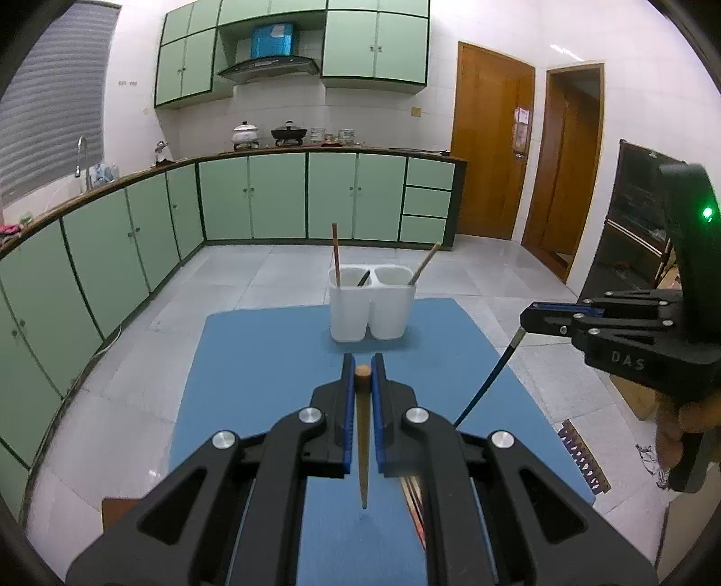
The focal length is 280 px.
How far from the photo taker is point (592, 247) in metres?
1.615

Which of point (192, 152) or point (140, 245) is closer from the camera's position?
point (140, 245)

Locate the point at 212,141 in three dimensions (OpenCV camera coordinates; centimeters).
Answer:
(-147.9, -152.3, 213.4)

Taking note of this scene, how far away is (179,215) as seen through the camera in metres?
1.678

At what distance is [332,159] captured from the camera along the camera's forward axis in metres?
1.857

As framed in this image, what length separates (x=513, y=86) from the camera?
1.882 m

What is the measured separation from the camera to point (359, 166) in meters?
1.891

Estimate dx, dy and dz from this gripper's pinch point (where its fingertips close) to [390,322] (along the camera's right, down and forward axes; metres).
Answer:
(0.052, 0.015, 0.372)

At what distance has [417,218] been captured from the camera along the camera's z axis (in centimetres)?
212.5

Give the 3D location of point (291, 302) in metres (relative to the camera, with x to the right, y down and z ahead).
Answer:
(-0.396, 0.038, 1.519)

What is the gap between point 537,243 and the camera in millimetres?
2668

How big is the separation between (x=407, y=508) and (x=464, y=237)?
276.3cm

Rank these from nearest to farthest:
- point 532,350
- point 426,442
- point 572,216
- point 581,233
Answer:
point 426,442
point 532,350
point 581,233
point 572,216

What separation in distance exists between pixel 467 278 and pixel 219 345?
175.8cm

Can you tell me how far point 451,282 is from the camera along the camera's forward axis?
1829 millimetres

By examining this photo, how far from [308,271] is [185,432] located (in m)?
1.571

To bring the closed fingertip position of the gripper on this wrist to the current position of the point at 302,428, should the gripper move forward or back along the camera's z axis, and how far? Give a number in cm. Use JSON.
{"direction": "back", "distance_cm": 6.1}

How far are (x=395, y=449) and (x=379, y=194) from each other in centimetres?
211.2

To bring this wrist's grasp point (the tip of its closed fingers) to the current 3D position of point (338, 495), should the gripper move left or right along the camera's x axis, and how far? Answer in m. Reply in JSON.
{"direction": "left", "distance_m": 0.029}

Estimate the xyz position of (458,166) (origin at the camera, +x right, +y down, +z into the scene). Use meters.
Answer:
(0.737, -0.997, 1.883)

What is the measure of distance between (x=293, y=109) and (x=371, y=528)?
9.041 feet

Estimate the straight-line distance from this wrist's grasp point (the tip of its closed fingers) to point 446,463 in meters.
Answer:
0.077

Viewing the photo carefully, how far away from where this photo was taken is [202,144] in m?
2.134

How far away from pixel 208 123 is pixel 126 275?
1.824 meters

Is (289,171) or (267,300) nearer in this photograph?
(267,300)

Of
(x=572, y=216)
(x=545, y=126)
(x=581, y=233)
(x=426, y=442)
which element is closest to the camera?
(x=426, y=442)

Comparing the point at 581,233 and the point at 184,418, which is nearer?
the point at 184,418
